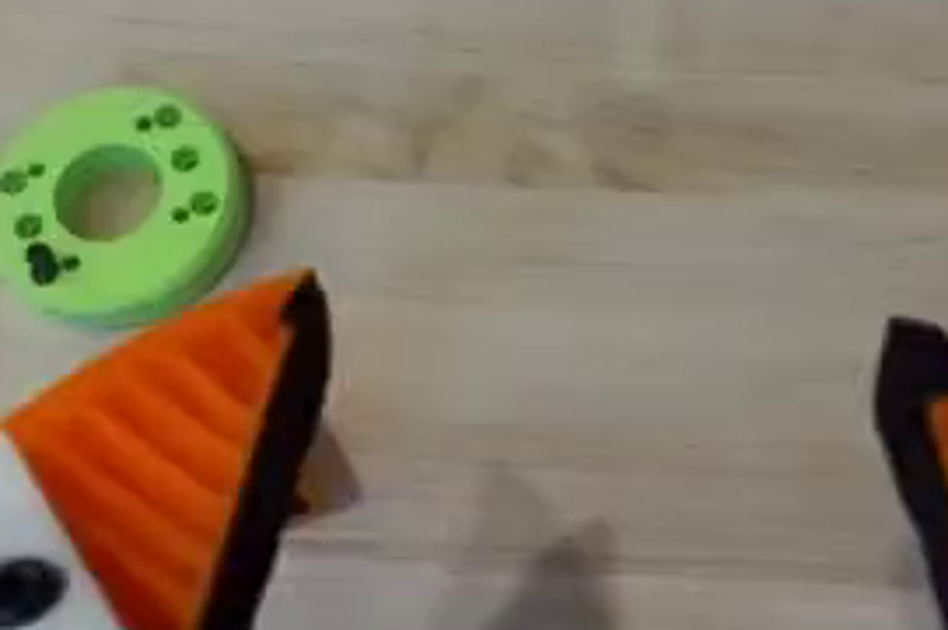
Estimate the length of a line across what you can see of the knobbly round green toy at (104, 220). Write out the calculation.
True size ≈ 8.5 cm
Edges: (26, 299), (204, 121)
Apparent size = √((204 − 26)² + (299 − 121)²) = 252 px
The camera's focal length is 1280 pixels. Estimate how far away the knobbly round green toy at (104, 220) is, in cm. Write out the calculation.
Depth = focal length × true size ÷ apparent size = 1280 × 8.5 ÷ 252 = 43.2 cm
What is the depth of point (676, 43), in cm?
48.8
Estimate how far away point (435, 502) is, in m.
0.422
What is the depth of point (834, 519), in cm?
41.8
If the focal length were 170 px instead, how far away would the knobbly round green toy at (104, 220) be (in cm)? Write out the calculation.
Depth = focal length × true size ÷ apparent size = 170 × 8.5 ÷ 252 = 5.7 cm
